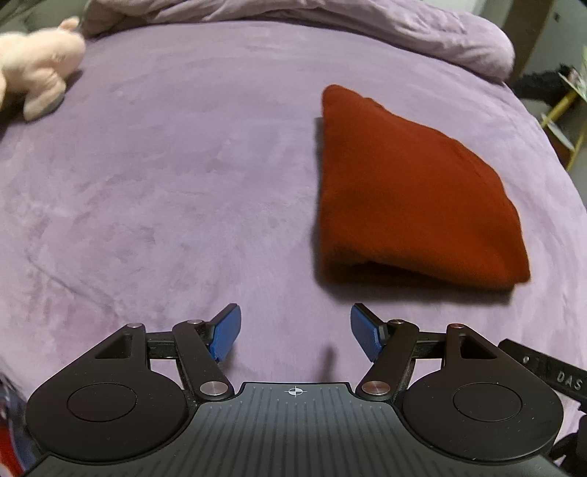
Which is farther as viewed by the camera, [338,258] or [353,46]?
[353,46]

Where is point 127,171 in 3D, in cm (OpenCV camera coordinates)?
(-19.7, -8.3, 27.2)

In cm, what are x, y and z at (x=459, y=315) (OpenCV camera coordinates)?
(15.1, 6.7, 21.3)

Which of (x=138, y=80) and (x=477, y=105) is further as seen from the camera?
(x=477, y=105)

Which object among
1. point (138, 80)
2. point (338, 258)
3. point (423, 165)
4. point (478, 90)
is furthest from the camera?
point (478, 90)

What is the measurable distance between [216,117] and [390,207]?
0.266 metres

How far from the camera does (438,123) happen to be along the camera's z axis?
39.4 centimetres

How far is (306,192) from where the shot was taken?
274 millimetres

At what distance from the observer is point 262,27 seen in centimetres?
60.1

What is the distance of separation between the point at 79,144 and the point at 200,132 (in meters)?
0.201

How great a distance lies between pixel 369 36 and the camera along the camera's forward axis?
0.647 m

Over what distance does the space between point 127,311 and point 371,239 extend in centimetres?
20.6

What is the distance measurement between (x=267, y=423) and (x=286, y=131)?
1.090 ft

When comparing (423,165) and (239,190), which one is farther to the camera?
(239,190)

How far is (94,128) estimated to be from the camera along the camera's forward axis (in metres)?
0.316

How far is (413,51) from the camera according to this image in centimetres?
63.6

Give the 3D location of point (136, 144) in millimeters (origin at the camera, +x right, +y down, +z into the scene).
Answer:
(-207, -128, 299)

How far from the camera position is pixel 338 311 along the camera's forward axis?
20.9 cm

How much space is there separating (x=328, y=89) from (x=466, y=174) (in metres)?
0.199

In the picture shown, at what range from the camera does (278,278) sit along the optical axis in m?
0.221

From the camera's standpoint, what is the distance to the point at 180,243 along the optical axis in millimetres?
232

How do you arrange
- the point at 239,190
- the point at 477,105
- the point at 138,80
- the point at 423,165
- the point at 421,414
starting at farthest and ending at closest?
the point at 477,105
the point at 138,80
the point at 239,190
the point at 423,165
the point at 421,414

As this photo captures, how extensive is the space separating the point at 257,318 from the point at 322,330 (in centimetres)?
5.0
